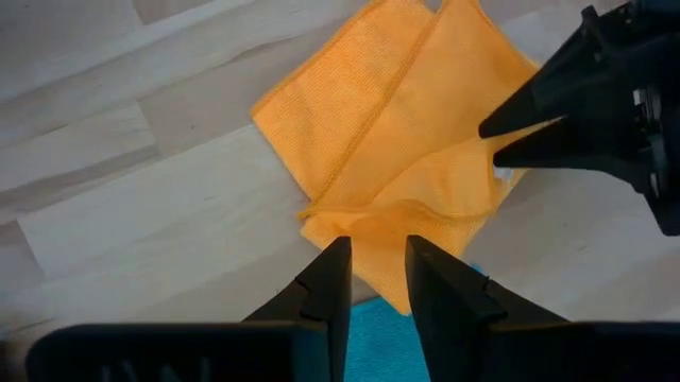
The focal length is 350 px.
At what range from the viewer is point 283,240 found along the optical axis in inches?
10.10

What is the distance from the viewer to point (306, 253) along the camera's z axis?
25.9 centimetres

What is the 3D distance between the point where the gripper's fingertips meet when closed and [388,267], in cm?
14.6

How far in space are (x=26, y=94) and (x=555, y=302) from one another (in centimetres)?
42.9

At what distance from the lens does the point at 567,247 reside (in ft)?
0.93

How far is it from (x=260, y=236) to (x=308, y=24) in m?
0.16

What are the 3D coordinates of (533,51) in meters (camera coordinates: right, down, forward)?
(0.156, -0.117, 0.279)

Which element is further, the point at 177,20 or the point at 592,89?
the point at 177,20

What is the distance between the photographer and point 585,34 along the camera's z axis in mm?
176

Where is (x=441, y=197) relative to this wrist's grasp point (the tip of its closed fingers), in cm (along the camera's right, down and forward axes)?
(6.1, -1.7, 13.9)

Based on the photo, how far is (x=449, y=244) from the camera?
255 mm

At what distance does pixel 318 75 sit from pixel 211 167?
10.3 cm

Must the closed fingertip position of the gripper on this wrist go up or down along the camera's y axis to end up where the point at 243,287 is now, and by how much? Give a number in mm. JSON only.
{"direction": "down", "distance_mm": 49}

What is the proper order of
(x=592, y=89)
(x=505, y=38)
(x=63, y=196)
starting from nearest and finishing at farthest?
(x=592, y=89), (x=63, y=196), (x=505, y=38)

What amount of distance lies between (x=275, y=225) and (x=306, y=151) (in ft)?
0.20

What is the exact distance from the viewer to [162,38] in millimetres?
246

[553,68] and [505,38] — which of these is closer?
[553,68]

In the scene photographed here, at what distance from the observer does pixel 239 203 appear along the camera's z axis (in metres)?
0.25

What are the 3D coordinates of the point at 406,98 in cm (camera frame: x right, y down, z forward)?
(4.8, -7.3, 26.0)

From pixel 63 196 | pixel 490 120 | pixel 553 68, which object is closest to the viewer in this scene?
pixel 553 68

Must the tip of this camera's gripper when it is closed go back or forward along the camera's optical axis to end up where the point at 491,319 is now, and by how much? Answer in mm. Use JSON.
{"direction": "back", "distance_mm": 52}

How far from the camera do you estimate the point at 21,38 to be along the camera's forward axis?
23.5 cm

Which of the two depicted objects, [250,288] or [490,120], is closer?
[490,120]

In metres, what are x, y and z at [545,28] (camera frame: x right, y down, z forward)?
(0.167, -0.137, 0.281)

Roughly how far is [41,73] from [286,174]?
0.598ft

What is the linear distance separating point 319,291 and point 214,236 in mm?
204

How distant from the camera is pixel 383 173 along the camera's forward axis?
25.8 centimetres
